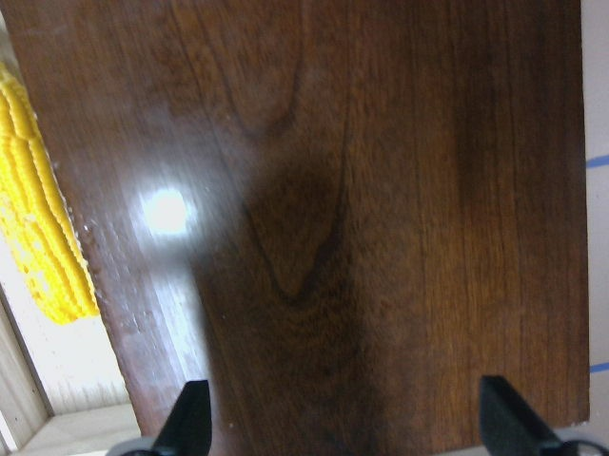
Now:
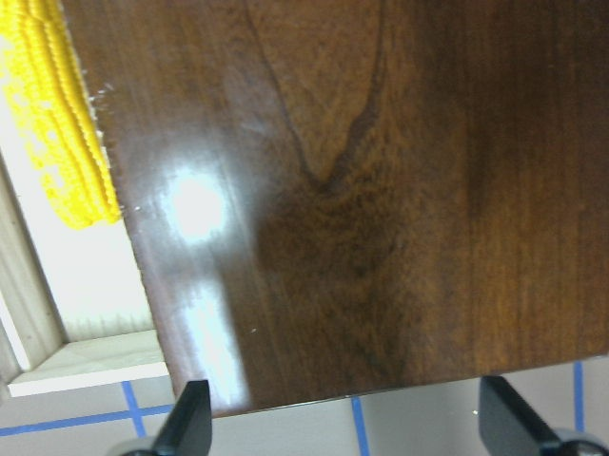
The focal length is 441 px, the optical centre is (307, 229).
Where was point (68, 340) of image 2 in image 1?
[54, 414]
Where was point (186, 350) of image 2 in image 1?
hidden
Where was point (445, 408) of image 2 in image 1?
hidden
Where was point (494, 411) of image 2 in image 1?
on the gripper
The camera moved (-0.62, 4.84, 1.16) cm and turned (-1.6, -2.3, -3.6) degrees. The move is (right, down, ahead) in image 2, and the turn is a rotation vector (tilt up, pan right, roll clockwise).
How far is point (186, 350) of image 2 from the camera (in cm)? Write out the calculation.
Same point in image 1: hidden, so can't triangulate
Depth ≈ 23.8 cm
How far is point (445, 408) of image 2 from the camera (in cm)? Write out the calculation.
Same point in image 1: hidden, so can't triangulate
Depth ≈ 47.5 cm
